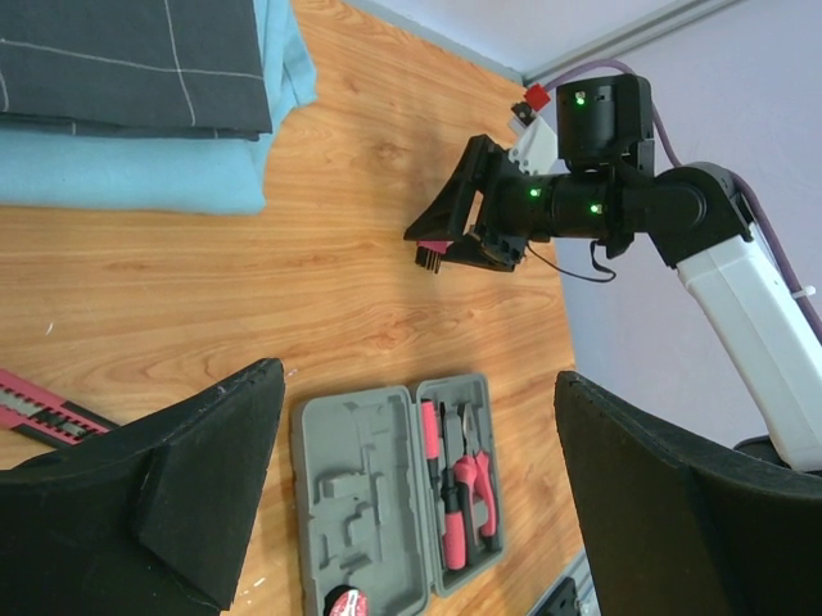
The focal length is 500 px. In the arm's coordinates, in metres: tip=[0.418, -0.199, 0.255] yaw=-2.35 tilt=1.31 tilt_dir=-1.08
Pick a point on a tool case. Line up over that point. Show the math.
Tool case: pixel (369, 507)
Going straight down, the gripper lands at: (127, 414)
Error right in the picture ≈ 0.194 m
Error up in the picture ≈ -0.060 m
Picture right, in the arm's axes = (cos(yaw), sin(yaw)) = (cos(-2.35), sin(-2.35)) = (-0.703, -0.711)
Picture up, in the arm's axes = (-sin(yaw), cos(yaw)) = (0.711, -0.703)
Move = error right × picture right + error up × picture up = 0.194 × (-0.703, -0.711) + (-0.060) × (0.711, -0.703) = (-0.179, -0.096) m
Target = tip + move = (0.418, -0.199) + (-0.179, -0.096) = (0.239, -0.295) m
Length of the move = √((-0.179)² + (-0.096)²) = 0.203 m
Lined up to begin with (within 0.02 m)? 0.203 ≥ 0.02, so no
